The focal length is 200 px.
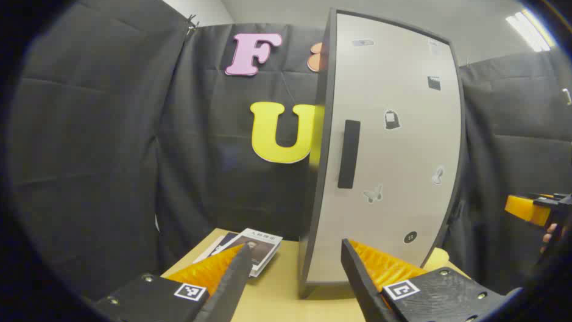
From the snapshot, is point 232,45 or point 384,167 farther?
point 232,45

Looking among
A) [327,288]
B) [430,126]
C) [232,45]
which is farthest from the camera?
[232,45]

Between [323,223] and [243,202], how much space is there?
1.960ft

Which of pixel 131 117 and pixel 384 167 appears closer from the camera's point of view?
pixel 384 167

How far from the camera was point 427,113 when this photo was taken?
1.173 feet

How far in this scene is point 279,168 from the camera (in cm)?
90.4

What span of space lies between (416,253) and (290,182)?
25.09 inches

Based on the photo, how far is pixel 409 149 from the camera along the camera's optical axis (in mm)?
372

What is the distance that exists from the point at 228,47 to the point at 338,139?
99.1 centimetres

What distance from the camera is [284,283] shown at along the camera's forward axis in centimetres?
57.5

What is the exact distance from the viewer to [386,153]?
378 millimetres

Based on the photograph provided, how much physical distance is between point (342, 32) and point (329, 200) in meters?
0.451

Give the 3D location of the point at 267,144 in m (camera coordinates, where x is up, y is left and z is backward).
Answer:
(0.085, 0.086, -0.904)

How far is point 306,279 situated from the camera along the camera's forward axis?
0.444 m

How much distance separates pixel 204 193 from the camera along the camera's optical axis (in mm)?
929

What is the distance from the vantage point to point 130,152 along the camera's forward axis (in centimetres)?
69.2

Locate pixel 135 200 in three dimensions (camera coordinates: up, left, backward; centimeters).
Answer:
(-22.8, 72.3, -71.0)

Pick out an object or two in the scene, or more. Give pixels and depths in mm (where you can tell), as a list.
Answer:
- wooden table [283,319]
- cabinet [393,160]: 378 mm
